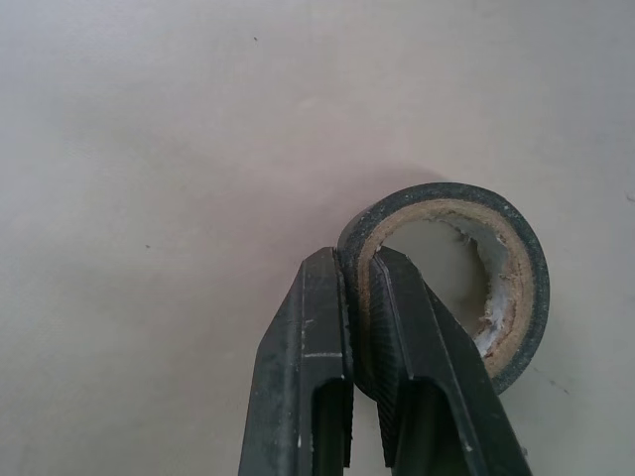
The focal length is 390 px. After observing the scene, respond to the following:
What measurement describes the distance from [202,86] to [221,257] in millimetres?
48

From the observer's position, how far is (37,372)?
92mm

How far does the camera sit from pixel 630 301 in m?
0.107

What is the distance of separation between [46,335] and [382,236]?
0.277 feet

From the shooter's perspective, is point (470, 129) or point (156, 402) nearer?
point (156, 402)

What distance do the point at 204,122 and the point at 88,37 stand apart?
0.135 feet

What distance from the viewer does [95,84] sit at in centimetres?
10.5

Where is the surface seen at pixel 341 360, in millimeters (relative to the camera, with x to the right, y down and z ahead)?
(4, 19, 60)

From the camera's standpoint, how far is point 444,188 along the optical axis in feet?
0.311

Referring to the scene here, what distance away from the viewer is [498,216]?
9.4 centimetres

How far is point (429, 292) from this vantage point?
0.248ft

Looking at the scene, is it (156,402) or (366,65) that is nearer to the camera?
(156,402)

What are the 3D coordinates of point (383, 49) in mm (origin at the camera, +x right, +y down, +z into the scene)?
(19, -56, 114)

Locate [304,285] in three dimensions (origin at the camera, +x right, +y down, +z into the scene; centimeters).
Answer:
(-0.3, 0.9, 7.5)

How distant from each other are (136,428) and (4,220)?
6.2cm

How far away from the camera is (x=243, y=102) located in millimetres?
108

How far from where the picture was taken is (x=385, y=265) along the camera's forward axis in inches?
3.25

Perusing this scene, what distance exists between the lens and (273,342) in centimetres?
6.7

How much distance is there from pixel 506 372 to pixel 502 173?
55mm

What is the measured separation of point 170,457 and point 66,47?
111 mm
